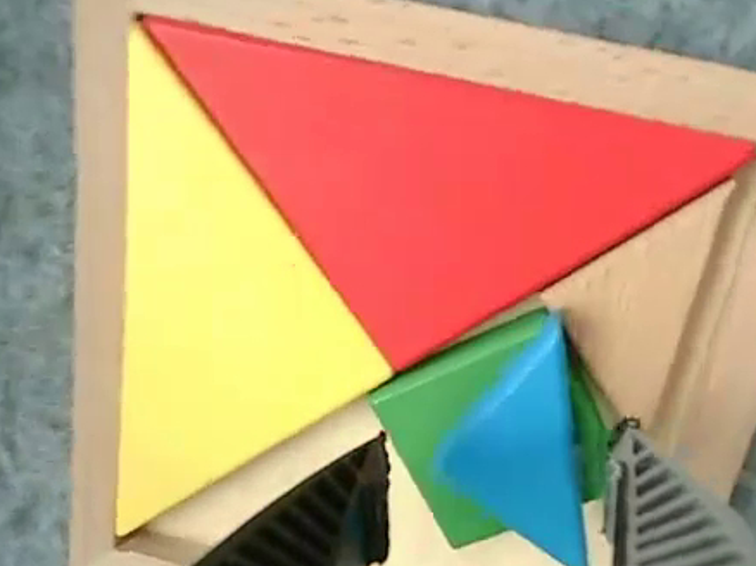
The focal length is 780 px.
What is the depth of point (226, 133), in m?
0.12
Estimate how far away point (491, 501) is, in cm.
13.4
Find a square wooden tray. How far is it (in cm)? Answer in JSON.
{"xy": [703, 320], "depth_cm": 13.2}
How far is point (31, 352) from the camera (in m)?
0.15
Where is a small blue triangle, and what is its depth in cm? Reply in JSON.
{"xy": [508, 458], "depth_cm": 13.1}
